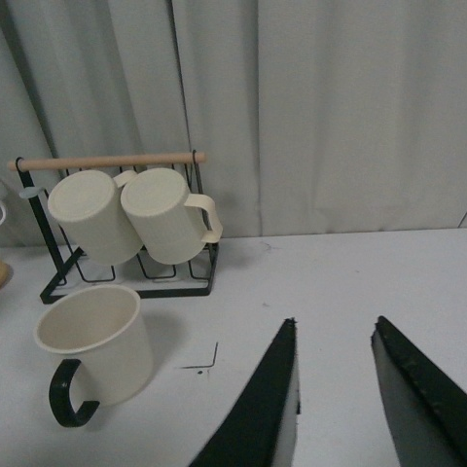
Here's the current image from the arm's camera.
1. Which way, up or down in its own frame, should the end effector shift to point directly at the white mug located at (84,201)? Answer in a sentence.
In gripper coordinates, the vertical direction toward the white mug located at (84,201) is down.
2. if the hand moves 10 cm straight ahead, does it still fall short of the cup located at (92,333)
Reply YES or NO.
YES
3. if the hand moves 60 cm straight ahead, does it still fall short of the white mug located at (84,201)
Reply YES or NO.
NO
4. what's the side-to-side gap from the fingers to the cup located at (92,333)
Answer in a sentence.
The left-right offset of the cup located at (92,333) with respect to the end effector is 21.8 cm left.
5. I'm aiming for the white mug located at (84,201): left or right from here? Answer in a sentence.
The white mug located at (84,201) lies to the gripper's left.
